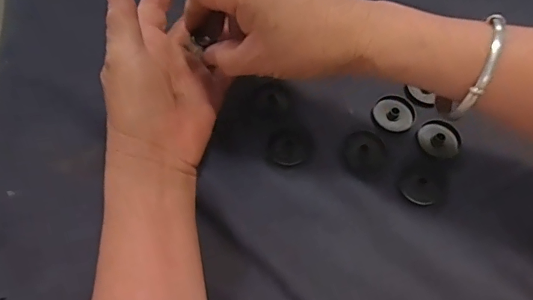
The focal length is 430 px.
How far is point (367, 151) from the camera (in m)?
0.33
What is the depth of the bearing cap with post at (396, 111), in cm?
34.4
